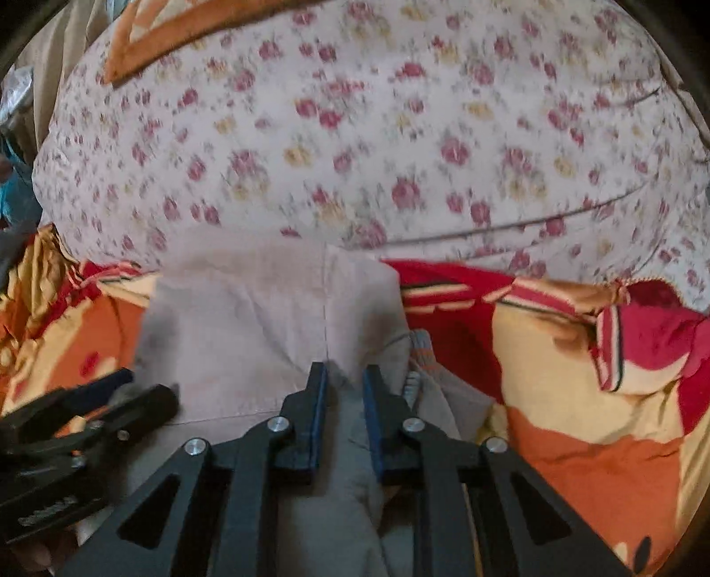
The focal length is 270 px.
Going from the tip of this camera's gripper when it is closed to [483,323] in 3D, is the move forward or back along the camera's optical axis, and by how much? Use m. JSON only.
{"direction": "forward", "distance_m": 0.069}

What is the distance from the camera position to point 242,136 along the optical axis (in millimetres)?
227

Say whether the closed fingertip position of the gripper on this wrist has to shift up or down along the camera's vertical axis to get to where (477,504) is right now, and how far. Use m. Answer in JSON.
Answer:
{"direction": "down", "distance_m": 0.019}

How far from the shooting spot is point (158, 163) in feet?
0.815

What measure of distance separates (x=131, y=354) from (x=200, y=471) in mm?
226

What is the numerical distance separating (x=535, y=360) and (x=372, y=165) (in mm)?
208

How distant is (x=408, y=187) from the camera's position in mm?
213

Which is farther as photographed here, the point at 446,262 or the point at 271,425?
the point at 446,262

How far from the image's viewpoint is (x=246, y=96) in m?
0.218

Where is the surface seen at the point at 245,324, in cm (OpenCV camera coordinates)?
(-5.1, 1.1, 13.5)

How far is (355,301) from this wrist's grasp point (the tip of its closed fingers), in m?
0.039

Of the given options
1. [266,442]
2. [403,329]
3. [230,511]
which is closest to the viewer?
[230,511]

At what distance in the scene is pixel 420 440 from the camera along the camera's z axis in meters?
0.069

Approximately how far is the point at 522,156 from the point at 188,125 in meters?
0.359

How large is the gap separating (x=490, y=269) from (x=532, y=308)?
5.5 centimetres

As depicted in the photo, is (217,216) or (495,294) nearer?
(495,294)

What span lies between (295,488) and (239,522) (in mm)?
29

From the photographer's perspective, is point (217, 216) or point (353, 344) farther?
point (217, 216)

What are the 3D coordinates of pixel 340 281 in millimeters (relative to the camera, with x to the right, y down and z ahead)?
(-2, -11, 143)

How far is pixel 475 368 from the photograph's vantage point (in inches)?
6.61

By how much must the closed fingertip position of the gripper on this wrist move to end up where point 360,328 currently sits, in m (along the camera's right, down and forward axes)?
(0.007, -0.024, 0.000)

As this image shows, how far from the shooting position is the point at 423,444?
2.65 inches

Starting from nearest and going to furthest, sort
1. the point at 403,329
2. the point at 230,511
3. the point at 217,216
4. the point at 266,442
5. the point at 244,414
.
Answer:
the point at 230,511, the point at 266,442, the point at 244,414, the point at 403,329, the point at 217,216

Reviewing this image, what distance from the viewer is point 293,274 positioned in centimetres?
14.6

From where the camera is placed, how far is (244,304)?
14.0 centimetres

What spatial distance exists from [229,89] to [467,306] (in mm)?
338

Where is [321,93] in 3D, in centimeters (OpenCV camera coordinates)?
(-2.2, -20.7, 21.0)
